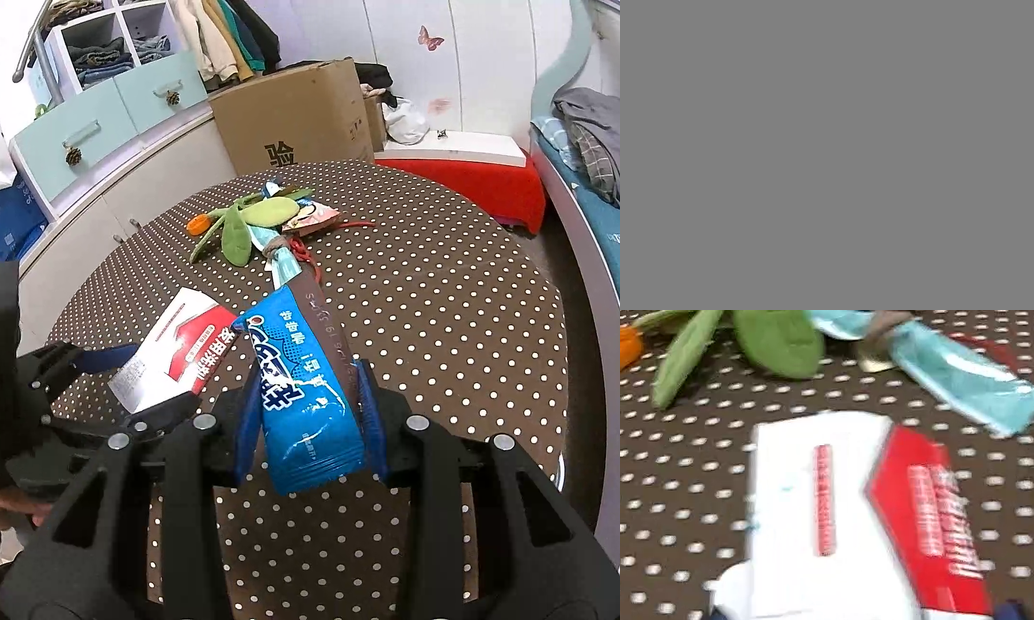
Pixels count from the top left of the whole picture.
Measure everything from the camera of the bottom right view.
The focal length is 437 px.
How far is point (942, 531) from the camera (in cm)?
12.3
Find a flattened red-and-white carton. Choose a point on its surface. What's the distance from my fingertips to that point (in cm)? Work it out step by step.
Where the fingertips would meet: at (861, 613), depth ~ 13.1 cm
Flattened red-and-white carton: at (858, 571), depth ~ 11.1 cm
Forward = object depth - fingertip depth = 11.1 - 13.1 = -2.0 cm
Right of the fingertips ~ -0.1 cm
Down from the fingertips ~ -1.6 cm
Straight-line distance = sqrt(forward**2 + right**2 + down**2) = sqrt((-2.0)**2 + (-0.1)**2 + (-1.6)**2) = 2.6 cm
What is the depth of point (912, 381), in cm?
19.1
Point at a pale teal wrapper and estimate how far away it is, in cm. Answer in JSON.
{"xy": [964, 372], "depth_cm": 17.7}
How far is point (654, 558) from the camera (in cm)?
14.1
